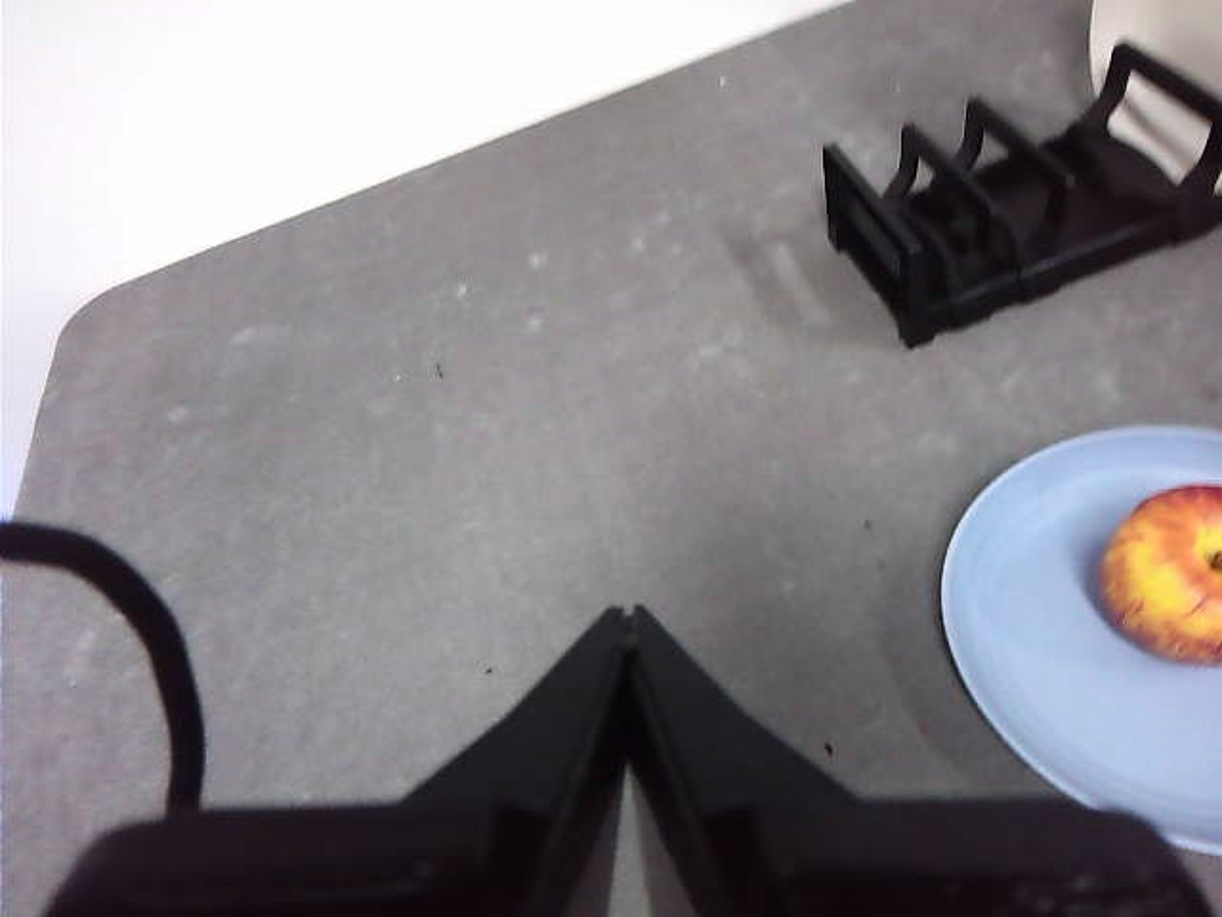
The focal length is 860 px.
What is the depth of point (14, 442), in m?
0.756
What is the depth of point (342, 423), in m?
0.623
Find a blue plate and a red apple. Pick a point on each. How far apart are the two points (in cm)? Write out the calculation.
Blue plate: pixel (1041, 631), depth ~ 40.1 cm
Red apple: pixel (1165, 572), depth ~ 35.4 cm
Difference across the image ~ 4.3 cm
Depth difference = 40.1 - 35.4 = 4.7 cm
Distance = sqrt(difference across the image**2 + depth difference**2) = sqrt(4.3**2 + 4.7**2) = 6.4 cm
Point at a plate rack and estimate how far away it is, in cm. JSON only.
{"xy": [993, 213], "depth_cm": 47.7}
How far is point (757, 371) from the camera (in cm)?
54.6
